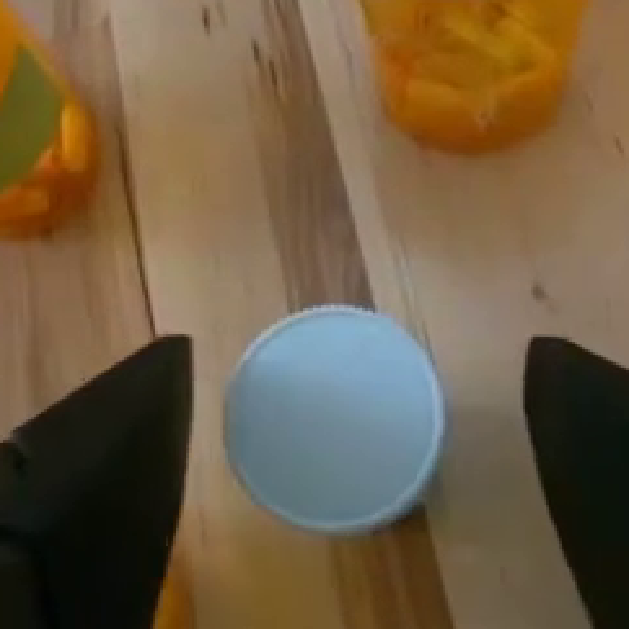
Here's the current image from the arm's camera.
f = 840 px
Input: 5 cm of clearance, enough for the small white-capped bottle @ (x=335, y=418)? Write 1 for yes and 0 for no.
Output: 1
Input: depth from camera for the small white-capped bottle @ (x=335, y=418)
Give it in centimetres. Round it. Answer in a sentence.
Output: The small white-capped bottle @ (x=335, y=418) is at a depth of 9 cm.
